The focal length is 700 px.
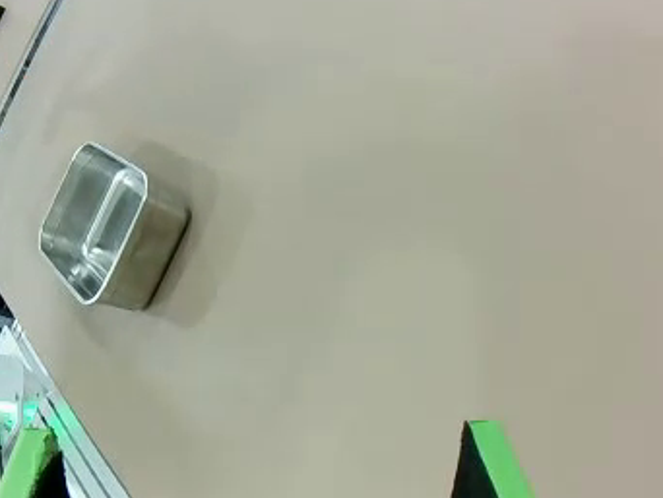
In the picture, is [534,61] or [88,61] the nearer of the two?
[534,61]

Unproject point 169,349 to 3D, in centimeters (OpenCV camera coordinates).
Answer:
(-13.4, 8.4, 57.2)

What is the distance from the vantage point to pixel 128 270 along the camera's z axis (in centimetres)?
57.7

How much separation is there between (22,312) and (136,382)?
0.295 meters

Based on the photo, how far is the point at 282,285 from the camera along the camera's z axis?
508mm

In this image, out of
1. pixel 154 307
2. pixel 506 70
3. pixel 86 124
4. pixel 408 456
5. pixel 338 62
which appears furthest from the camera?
pixel 86 124

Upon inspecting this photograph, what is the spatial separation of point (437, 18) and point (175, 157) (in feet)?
0.971

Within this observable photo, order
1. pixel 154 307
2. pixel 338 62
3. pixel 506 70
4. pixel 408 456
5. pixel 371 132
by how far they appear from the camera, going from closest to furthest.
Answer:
pixel 408 456
pixel 506 70
pixel 371 132
pixel 338 62
pixel 154 307

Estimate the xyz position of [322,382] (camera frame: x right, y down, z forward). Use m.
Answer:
(-0.005, 0.087, 0.453)

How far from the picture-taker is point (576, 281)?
36.0 cm

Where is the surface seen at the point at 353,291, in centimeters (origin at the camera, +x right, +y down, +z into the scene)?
(1.5, 2.8, 46.0)

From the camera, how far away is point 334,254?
48.3 cm

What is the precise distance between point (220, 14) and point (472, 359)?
1.580 ft

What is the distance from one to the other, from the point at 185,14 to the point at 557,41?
18.89 inches

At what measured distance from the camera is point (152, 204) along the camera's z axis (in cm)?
57.0

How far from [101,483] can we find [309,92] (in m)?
0.571

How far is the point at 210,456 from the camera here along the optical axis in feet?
1.637

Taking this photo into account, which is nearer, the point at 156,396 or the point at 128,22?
the point at 156,396

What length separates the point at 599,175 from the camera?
0.368 meters

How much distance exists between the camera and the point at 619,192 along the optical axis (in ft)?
1.172

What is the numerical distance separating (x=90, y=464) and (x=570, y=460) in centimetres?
70.7

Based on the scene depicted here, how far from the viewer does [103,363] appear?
2.076 ft

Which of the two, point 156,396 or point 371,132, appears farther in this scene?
point 156,396
